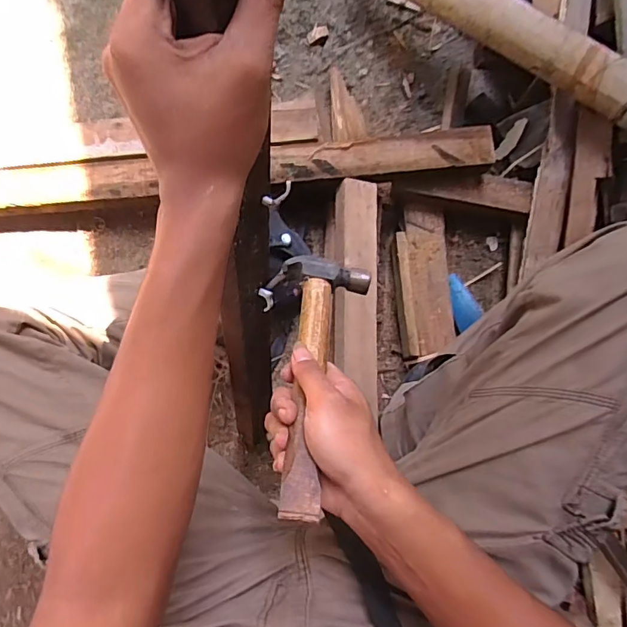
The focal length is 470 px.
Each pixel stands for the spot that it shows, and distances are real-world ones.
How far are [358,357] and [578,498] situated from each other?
36.2cm

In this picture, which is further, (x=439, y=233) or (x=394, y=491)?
(x=439, y=233)

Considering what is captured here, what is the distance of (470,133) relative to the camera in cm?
78.0

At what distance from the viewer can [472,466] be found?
1.336ft

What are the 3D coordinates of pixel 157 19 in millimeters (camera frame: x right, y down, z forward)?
(-73, -133, 223)

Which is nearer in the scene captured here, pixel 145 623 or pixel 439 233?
pixel 145 623

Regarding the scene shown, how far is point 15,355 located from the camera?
0.406m

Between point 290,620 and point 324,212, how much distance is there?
0.628 meters

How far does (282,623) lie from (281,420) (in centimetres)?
15.0

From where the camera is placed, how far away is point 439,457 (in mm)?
426

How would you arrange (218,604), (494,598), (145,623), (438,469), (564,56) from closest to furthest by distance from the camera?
(145,623) → (494,598) → (218,604) → (438,469) → (564,56)

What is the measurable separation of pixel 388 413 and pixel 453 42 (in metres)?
0.669

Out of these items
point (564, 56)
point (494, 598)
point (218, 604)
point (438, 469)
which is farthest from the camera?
point (564, 56)

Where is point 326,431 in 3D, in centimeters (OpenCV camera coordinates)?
(0.7, 8.1, 31.4)

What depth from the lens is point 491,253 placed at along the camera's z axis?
0.870 m

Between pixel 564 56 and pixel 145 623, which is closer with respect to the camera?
pixel 145 623

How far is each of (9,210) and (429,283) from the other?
68.7 cm

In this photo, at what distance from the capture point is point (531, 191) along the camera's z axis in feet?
2.695

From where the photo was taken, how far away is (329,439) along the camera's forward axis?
312mm

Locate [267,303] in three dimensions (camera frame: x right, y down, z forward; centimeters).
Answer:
(-4.6, -0.6, 44.2)

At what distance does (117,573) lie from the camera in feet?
0.748

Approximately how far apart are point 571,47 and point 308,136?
0.369 meters

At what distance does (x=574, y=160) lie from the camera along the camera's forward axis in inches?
31.05
